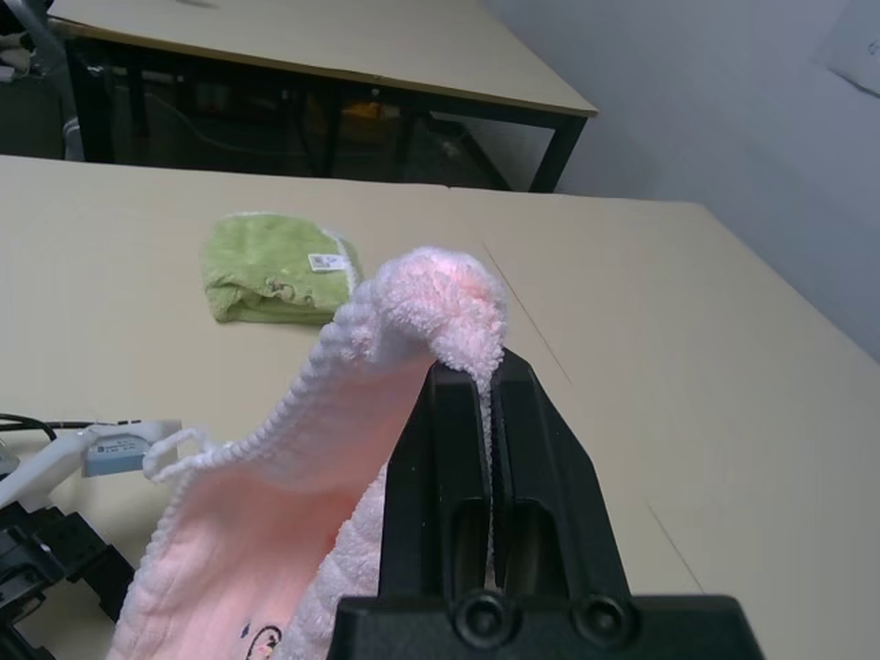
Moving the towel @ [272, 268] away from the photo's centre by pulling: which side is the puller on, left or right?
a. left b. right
a.
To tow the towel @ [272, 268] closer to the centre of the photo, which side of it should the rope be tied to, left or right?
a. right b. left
a.
